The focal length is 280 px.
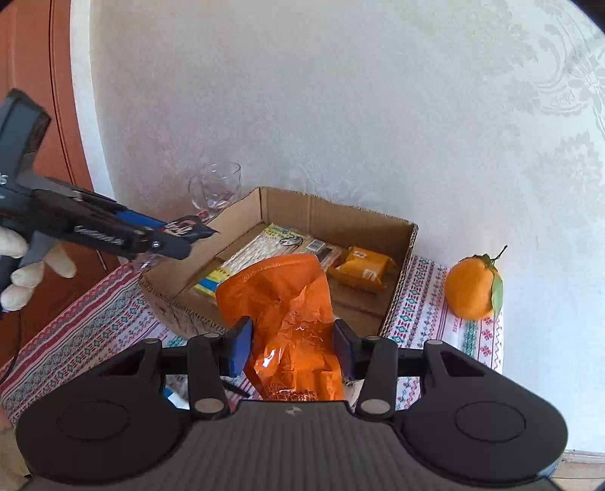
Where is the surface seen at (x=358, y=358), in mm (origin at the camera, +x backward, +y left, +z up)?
(-95, -23, -35)

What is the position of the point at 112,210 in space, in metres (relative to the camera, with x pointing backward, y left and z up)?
(-0.237, 0.181, 0.048)

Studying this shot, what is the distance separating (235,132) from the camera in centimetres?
46.7

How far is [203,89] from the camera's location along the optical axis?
0.444m

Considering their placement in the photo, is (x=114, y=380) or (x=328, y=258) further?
(x=328, y=258)

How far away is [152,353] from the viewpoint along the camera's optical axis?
0.265ft

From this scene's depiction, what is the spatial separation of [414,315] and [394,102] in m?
0.278

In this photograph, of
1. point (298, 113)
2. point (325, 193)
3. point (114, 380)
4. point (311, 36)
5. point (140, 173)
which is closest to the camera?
point (114, 380)

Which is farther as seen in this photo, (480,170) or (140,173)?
(140,173)

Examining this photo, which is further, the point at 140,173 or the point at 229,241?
the point at 140,173

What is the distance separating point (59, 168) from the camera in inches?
24.16

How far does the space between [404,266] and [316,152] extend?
0.746ft

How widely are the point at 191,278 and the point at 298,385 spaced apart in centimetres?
27.9

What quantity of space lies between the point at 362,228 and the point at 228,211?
0.632 ft

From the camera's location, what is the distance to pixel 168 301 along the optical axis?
255 mm

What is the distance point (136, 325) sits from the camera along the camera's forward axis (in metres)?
0.317

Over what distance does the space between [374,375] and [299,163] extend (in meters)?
0.415

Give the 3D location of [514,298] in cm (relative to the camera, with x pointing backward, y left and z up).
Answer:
(-35.4, -35.6, -6.3)

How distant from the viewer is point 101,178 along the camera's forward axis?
0.780m

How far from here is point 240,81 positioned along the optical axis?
0.403 meters

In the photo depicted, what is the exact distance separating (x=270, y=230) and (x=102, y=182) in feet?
2.482

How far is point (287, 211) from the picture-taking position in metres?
0.441

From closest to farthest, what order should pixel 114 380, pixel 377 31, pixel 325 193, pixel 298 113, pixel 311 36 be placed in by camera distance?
pixel 114 380 < pixel 377 31 < pixel 311 36 < pixel 298 113 < pixel 325 193
